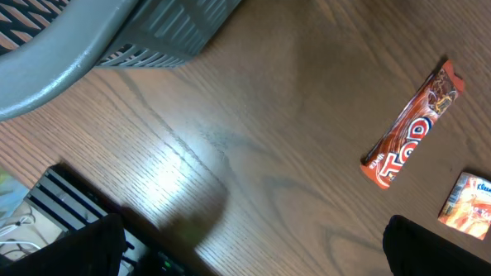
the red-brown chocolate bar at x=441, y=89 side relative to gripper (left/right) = right
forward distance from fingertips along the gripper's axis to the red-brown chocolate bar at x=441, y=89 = 11 inches
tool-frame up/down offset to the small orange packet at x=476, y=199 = down 6 inches
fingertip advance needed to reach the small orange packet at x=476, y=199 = 8 inches
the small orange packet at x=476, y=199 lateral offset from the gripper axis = right 12 inches
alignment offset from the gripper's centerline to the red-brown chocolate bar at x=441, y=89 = right 10 inches; down 1 inch
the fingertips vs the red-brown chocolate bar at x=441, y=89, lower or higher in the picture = lower
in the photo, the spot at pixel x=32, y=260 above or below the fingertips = below
